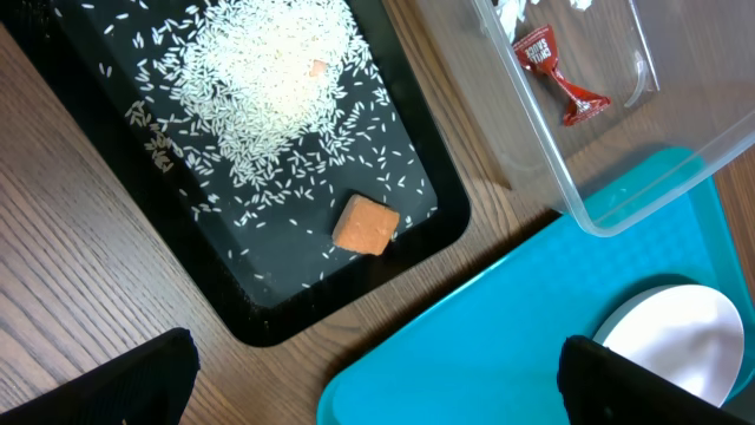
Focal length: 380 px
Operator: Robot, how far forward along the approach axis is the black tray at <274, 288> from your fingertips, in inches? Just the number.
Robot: 6.6
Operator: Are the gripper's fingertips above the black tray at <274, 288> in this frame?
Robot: no
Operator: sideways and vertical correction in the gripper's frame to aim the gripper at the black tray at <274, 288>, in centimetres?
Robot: 8.0 to the left / 10.8 down
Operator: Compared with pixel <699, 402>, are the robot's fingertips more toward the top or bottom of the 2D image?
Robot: top
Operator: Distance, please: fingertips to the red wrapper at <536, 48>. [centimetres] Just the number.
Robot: 26.5
